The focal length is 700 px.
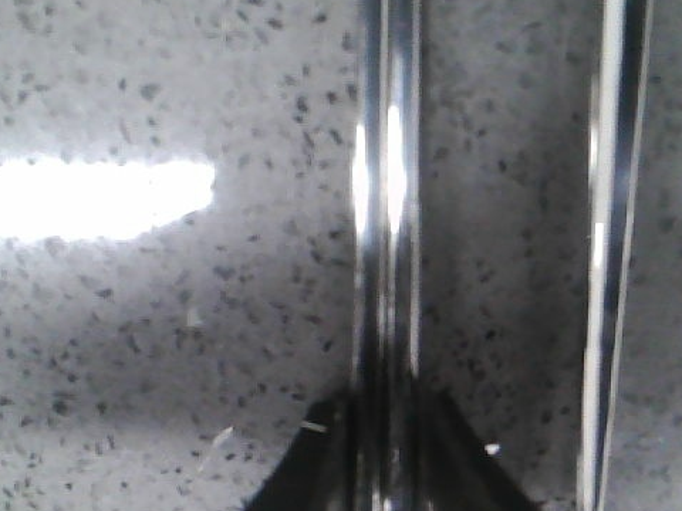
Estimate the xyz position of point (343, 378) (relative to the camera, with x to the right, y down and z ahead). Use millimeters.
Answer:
(0, 21, 120)

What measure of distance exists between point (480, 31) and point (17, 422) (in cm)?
9.7

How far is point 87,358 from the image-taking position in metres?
0.12

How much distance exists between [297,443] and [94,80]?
5.9 centimetres

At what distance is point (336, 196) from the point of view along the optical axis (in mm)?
109

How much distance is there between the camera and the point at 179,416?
0.12 metres

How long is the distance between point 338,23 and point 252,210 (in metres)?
0.03

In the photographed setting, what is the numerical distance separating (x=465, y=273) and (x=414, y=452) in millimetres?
33

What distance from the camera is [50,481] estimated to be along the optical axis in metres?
0.12

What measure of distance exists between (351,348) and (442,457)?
0.03 meters

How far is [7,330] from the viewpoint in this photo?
0.11m

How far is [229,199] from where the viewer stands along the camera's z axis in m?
0.11

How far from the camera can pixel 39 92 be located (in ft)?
0.34

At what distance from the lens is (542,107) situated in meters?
0.11

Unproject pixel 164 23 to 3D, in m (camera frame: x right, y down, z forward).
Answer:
(-0.025, -0.033, 0.100)

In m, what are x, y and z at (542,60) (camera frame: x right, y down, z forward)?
(0.030, -0.029, 0.104)

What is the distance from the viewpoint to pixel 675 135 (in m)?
0.11

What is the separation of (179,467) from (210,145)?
2.25 inches
